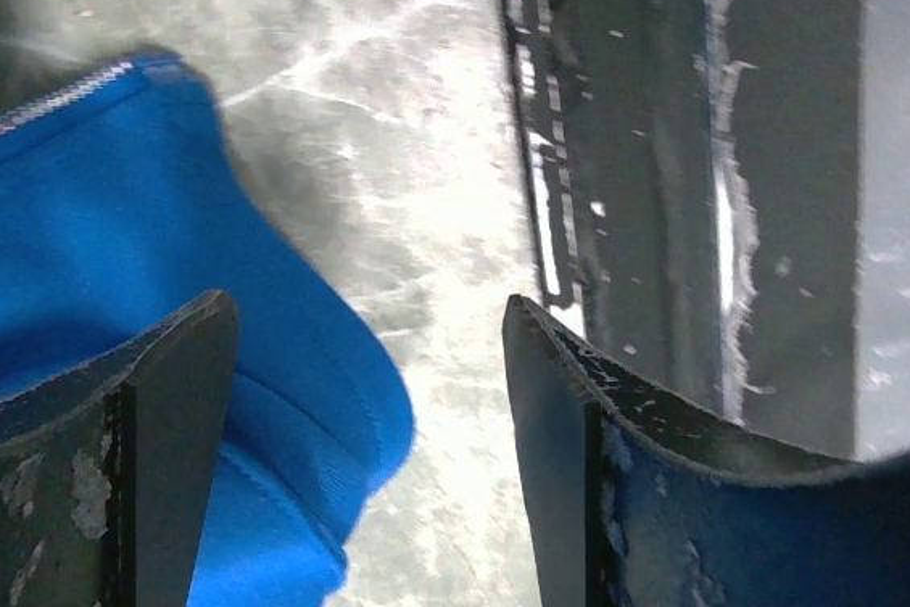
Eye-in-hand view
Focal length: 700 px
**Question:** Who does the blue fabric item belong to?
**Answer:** I can't tell from the photo who owns it.

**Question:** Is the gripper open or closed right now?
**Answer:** It's open.

**Question:** Check whether the spot located at (281, 366) sits less than 7.9 centimeters away from the jaw tips.
**Answer:** Yes

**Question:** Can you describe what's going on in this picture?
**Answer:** Two dark, worn gripper fingers reach in from the bottom over a pale, mottled surface with light streaks. A piece of blue fabric with stitched edges lies on the left, partly behind one finger. On the right is a dark, shiny item with a ragged strip running along it, next to a grey area at the edge.

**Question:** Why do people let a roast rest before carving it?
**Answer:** Resting helps the meat hold on to its juices, so less runs out when it's cut.

